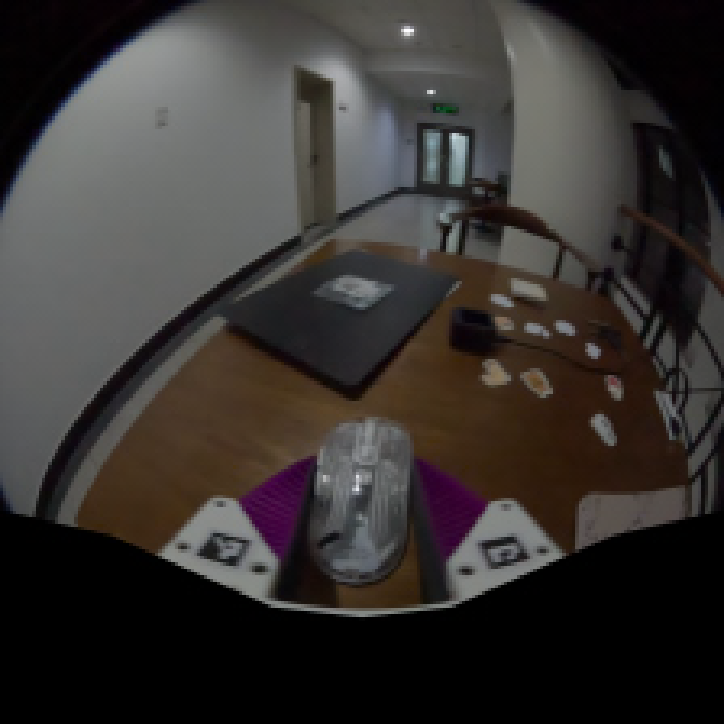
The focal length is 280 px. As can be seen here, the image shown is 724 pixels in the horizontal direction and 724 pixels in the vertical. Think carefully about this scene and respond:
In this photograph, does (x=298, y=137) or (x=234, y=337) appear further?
(x=298, y=137)

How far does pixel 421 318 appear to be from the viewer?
35.1 cm

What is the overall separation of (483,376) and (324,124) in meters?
3.742

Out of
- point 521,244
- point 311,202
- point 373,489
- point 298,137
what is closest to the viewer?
point 373,489

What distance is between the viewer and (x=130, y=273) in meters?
1.149

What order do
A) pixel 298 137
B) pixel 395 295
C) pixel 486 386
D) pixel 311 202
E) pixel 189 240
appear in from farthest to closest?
pixel 311 202 → pixel 298 137 → pixel 189 240 → pixel 395 295 → pixel 486 386

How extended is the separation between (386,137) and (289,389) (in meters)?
5.911

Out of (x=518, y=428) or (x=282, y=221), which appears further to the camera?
(x=282, y=221)

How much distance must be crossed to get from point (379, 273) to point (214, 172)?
1887mm

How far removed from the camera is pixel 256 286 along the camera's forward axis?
2171mm

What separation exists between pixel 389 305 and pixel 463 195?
6770mm

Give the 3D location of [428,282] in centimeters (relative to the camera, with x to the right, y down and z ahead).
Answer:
(10.5, -12.5, 43.3)

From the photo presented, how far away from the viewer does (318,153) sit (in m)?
2.818

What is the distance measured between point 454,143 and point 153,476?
23.474 ft

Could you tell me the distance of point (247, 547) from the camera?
0.069 meters

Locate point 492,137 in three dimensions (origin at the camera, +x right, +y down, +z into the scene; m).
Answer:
(2.895, -4.970, 4.198)

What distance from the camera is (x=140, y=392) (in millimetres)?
1261

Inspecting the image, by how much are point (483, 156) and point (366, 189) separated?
124.20 inches

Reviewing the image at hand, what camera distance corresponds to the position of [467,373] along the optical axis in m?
0.286

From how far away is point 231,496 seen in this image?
183mm

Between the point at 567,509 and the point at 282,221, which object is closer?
the point at 567,509

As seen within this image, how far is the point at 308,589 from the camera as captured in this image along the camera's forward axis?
0.120 m

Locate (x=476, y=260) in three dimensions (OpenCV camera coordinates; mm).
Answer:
(246, -217, 548)
